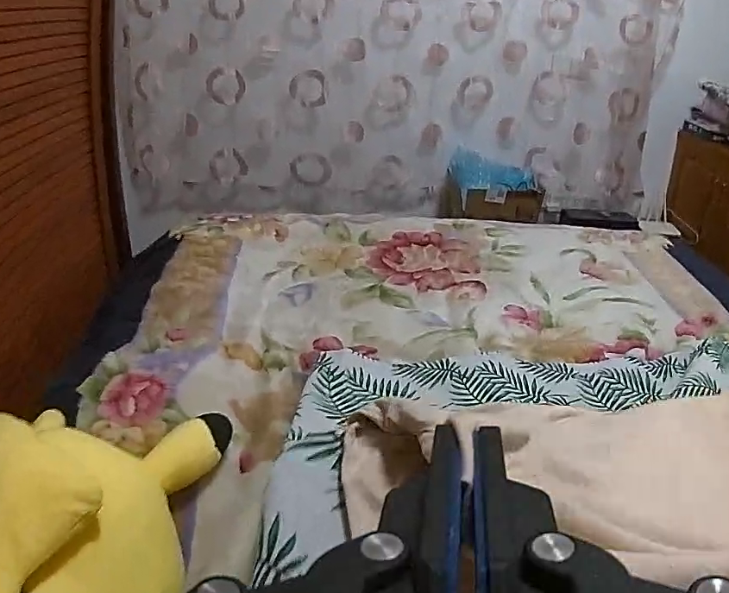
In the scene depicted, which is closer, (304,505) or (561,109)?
(304,505)

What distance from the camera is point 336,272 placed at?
1.17 meters

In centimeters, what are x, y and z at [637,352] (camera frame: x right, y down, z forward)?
(49.4, 10.4, 87.6)

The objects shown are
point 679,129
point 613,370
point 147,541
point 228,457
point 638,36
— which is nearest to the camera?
point 147,541

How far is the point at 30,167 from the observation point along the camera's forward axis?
0.76 meters

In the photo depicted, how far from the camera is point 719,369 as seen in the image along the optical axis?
70.1cm

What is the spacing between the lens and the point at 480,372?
0.80m

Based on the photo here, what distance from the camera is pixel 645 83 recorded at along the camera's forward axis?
5.983 ft

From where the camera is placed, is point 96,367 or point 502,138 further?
point 502,138

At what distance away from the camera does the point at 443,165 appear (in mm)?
2035

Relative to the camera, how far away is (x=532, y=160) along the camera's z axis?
2.02 m

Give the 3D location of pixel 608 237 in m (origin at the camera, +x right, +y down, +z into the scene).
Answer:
(0.695, -0.173, 1.404)

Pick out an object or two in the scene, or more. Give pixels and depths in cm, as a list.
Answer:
- floral bedspread (423, 282): 113.4 cm
- yellow plush toy (52, 558): 33.8 cm

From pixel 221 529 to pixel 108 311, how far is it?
1.818 feet

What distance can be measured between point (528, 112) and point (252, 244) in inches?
50.75

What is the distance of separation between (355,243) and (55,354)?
0.74 meters

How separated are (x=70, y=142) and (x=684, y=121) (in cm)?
229.5

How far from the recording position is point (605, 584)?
2.41 inches
